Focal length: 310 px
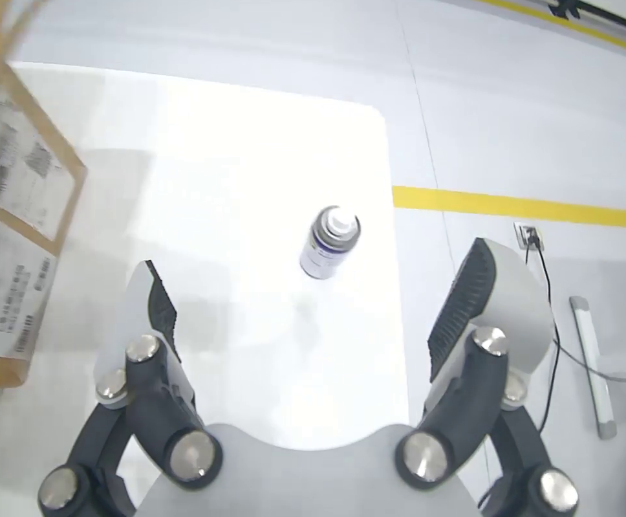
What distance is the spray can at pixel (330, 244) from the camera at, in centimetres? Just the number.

26.4

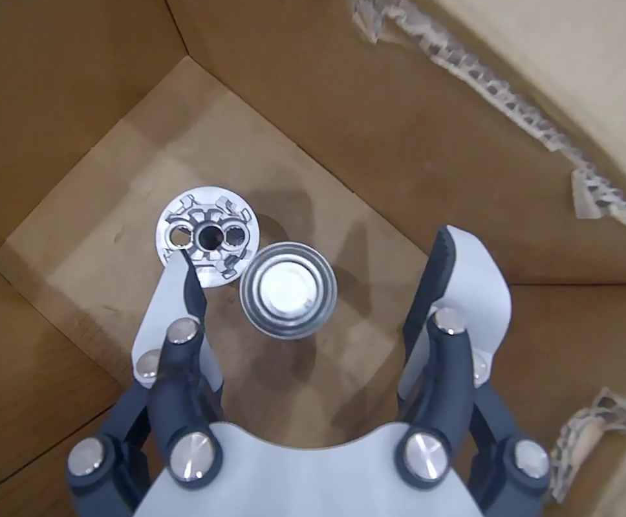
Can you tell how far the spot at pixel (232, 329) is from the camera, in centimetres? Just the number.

22.9

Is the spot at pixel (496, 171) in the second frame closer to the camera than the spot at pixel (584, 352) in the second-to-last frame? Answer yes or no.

Yes

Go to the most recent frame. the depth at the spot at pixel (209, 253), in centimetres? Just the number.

18.0

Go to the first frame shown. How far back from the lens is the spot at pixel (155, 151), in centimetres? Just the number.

37.2

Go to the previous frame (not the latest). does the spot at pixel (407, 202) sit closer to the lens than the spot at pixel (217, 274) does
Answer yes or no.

No

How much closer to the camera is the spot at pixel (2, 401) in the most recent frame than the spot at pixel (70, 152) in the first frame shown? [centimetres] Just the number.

16.4

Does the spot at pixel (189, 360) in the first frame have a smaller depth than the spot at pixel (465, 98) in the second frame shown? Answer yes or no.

No

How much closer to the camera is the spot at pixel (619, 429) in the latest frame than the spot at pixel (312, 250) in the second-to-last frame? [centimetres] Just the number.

20.5

